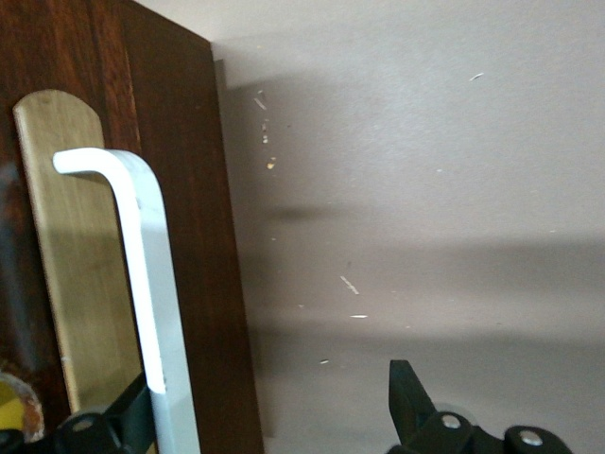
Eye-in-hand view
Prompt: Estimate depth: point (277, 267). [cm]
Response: 27.3 cm

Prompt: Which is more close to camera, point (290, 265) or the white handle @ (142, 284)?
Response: The white handle @ (142, 284)

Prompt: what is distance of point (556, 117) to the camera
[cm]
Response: 19.5 cm

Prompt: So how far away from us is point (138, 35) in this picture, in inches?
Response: 7.5 in

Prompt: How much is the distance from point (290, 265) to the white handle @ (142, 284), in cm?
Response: 15.4 cm

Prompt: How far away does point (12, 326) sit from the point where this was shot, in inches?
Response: 5.1 in

